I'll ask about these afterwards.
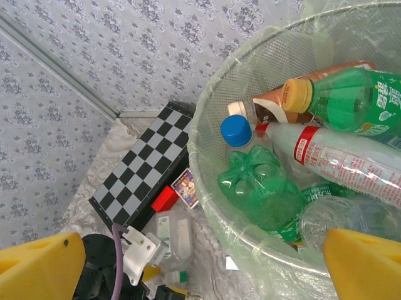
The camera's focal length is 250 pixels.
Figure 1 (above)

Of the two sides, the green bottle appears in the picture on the right.
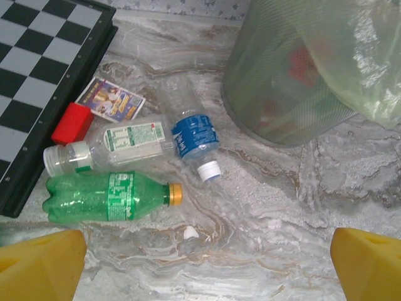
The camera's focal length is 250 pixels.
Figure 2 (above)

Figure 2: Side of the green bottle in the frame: left.
